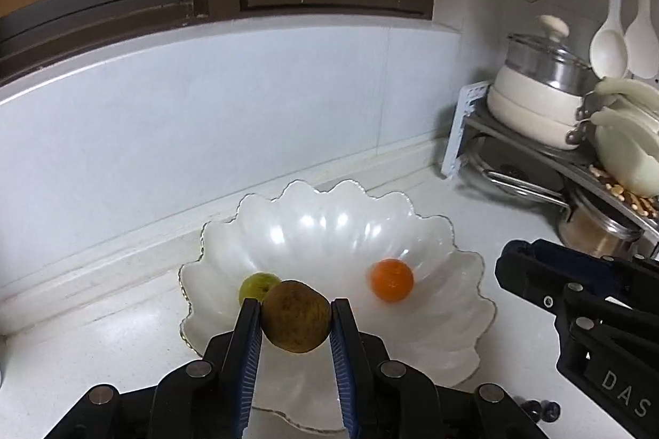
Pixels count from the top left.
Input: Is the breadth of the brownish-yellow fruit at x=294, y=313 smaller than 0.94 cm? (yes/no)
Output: No.
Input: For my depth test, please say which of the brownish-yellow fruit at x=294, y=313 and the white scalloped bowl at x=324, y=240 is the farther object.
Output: It's the white scalloped bowl.
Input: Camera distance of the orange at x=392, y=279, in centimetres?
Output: 31.4 cm.
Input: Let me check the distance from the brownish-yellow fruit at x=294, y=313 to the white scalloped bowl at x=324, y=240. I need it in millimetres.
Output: They're about 282 mm apart.
